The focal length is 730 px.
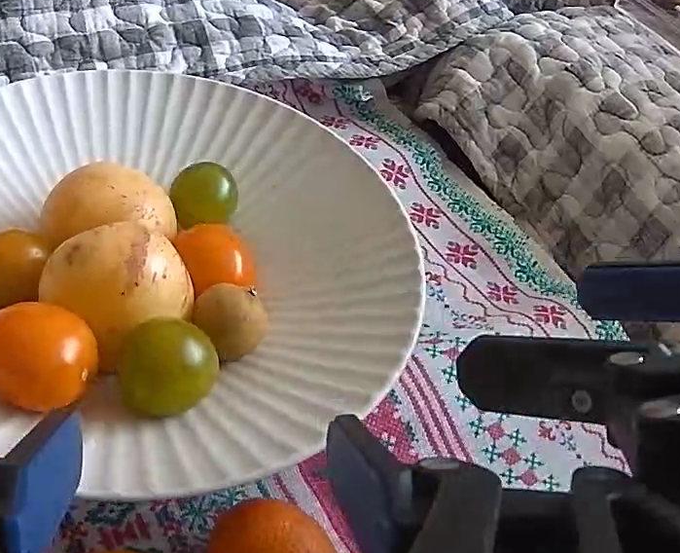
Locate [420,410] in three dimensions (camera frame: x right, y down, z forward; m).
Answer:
(0.030, 0.048, 0.258)

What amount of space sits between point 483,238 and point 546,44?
13.2 centimetres

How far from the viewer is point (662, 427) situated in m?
0.11

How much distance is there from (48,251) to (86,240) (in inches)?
1.03

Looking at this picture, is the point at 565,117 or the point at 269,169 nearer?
the point at 269,169

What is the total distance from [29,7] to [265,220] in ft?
0.56

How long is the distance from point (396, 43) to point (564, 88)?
0.328ft

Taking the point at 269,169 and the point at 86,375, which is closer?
the point at 86,375

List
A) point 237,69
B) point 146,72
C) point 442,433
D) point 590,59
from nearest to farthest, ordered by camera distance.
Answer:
point 442,433 < point 146,72 < point 237,69 < point 590,59

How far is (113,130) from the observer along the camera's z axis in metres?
0.30

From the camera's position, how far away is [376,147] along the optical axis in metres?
0.38

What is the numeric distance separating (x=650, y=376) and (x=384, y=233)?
158mm

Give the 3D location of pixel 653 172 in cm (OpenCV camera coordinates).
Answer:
(16.0, -5.0, 34.1)

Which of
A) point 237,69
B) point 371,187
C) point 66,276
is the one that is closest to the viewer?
point 66,276

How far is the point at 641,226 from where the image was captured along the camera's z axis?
340 millimetres

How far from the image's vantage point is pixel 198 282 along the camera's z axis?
0.25 metres

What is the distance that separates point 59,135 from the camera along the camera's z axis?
0.960 feet

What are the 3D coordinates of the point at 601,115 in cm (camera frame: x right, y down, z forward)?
(14.1, -8.3, 36.2)

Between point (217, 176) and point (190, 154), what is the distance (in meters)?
0.04

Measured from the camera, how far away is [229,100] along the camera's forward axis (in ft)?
1.04

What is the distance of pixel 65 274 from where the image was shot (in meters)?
0.21

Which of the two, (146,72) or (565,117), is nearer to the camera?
(146,72)

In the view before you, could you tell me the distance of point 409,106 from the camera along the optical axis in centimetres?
42.0
